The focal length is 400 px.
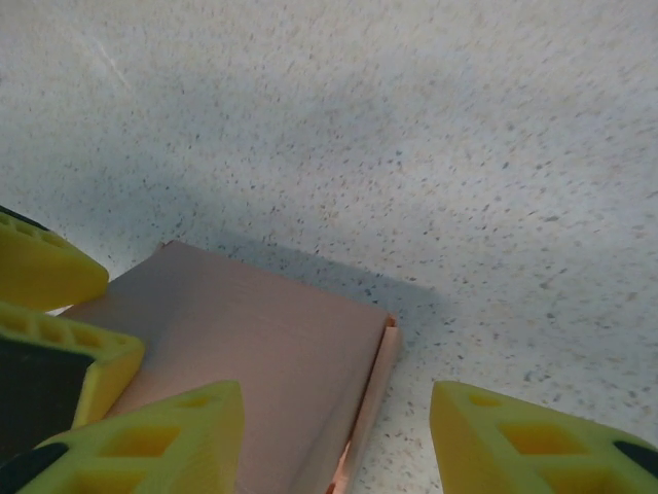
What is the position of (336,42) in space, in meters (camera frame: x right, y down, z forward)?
(0.005, -0.182, 0.350)

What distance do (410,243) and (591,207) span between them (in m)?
0.110

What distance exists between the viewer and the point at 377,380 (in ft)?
0.650

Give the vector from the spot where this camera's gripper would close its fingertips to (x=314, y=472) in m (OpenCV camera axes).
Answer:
(-0.008, 0.049, 0.058)

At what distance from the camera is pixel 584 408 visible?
20.0 centimetres

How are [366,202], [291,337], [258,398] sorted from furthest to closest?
[366,202] → [291,337] → [258,398]

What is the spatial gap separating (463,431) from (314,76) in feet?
1.060

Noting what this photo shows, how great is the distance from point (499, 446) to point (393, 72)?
31.3 centimetres

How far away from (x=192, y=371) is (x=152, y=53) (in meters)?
0.365

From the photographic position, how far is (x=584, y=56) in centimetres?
29.0

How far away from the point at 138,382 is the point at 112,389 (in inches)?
0.71

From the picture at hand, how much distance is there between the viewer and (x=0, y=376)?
0.105 metres

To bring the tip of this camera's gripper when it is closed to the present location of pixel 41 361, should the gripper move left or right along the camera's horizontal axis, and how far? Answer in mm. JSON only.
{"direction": "left", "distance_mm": 82}

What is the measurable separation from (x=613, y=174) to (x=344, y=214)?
170 millimetres

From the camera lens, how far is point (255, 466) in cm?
13.5

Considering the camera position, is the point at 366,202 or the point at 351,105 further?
the point at 351,105

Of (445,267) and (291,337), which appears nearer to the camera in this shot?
(291,337)

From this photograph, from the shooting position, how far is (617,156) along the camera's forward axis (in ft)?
0.826

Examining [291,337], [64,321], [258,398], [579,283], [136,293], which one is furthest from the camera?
[579,283]

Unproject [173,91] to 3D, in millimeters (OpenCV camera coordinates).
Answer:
(-146, -148, 370)

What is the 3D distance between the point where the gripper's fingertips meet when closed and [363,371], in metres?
0.090

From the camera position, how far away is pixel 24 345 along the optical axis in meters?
0.110

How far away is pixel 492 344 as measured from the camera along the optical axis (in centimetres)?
22.1

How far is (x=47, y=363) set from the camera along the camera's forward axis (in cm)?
11.2

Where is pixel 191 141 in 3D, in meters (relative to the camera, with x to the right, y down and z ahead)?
(-0.117, -0.092, 0.337)

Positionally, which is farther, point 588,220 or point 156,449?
point 588,220

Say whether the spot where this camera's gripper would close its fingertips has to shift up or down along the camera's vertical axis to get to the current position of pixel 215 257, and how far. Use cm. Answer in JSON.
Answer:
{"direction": "up", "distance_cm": 3.1}
